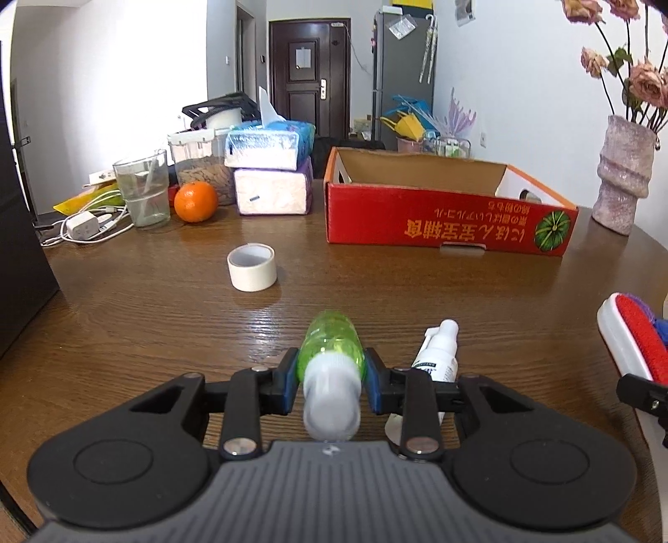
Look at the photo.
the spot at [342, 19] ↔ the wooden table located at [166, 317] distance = 4.782m
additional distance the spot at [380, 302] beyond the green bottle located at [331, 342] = 0.135m
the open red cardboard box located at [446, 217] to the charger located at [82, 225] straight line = 0.513m
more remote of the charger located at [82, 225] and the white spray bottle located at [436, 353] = The charger
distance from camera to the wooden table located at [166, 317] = 0.242m
